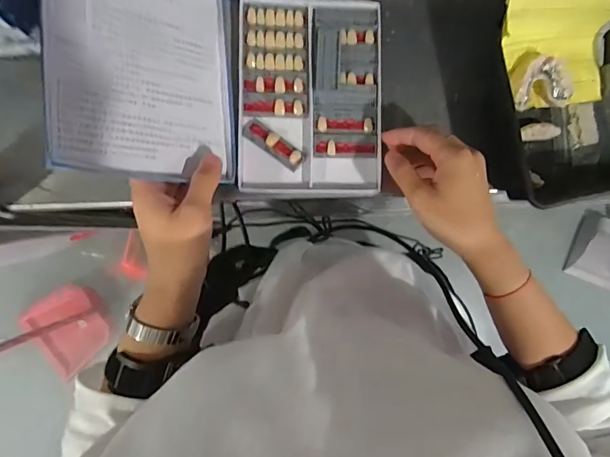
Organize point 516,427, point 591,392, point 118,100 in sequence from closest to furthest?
point 516,427 → point 591,392 → point 118,100

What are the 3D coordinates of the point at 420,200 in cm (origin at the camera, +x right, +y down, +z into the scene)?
(9.8, -2.4, 33.8)

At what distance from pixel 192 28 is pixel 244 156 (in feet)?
0.414

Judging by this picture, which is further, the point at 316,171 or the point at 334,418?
the point at 316,171

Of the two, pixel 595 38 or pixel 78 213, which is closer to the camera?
pixel 595 38

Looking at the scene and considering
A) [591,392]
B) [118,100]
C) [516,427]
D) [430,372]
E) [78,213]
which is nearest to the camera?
[516,427]

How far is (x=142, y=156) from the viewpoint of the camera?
0.367 m

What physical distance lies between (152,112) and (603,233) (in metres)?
1.476

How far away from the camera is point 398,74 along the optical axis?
415 millimetres

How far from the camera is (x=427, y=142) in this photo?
13.49 inches

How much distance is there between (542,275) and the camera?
52.35 inches

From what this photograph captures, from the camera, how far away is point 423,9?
41.0cm

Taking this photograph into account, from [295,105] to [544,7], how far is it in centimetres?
23.8

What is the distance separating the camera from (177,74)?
39.3cm

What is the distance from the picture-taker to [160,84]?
0.384m

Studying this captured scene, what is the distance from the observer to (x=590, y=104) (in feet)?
1.294

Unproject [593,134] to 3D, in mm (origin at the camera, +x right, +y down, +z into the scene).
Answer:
(297, -97, 391)

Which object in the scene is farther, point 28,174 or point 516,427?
point 28,174

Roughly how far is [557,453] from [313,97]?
340 mm

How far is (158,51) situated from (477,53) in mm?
327

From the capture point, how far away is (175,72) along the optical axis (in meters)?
0.392

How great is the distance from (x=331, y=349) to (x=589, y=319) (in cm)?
156.8

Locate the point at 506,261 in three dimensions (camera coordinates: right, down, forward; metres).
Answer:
(0.163, 0.026, 0.313)
